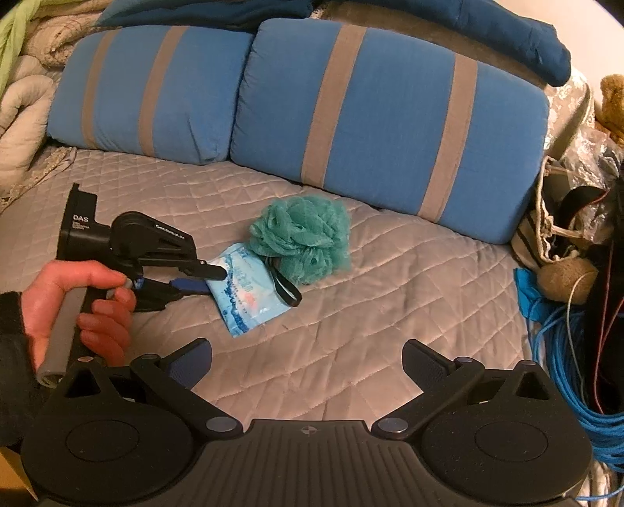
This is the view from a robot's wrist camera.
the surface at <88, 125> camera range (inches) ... 19.1
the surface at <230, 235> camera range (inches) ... 15.7
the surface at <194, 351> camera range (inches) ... 4.5
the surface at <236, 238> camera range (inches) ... 15.6
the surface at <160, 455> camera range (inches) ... 1.7
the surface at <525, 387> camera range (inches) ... 2.9
